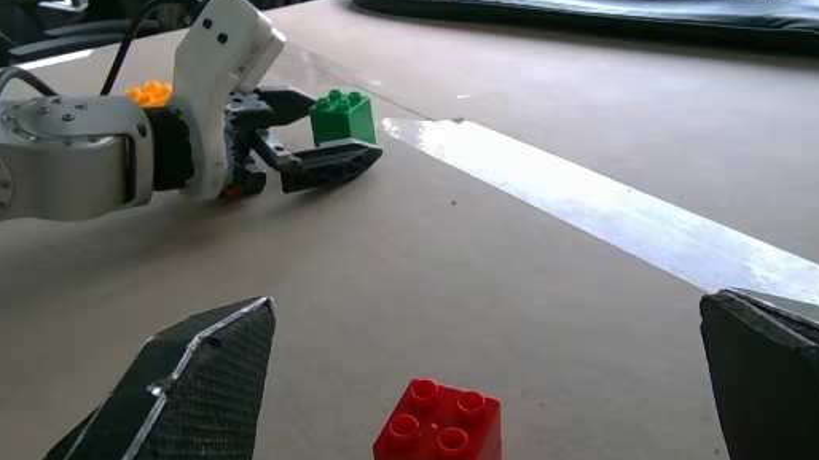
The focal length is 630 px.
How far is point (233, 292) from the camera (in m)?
0.31
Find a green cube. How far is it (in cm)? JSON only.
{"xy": [343, 113], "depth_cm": 39.6}
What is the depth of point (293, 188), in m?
0.37
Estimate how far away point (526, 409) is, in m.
0.24
